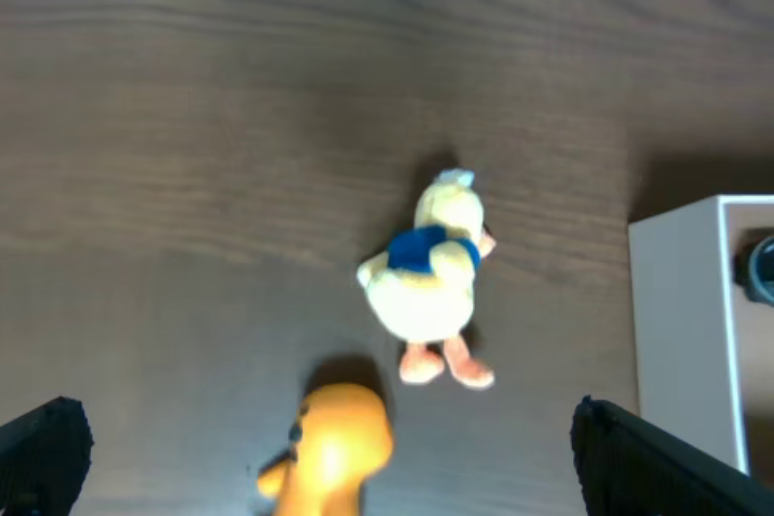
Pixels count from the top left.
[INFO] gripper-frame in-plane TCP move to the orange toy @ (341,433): Right: 1.0cm, down: 17.9cm.
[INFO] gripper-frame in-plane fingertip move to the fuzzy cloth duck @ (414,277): Right: 5.8cm, down: 9.6cm.
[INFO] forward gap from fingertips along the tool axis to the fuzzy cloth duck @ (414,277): 22.2cm.
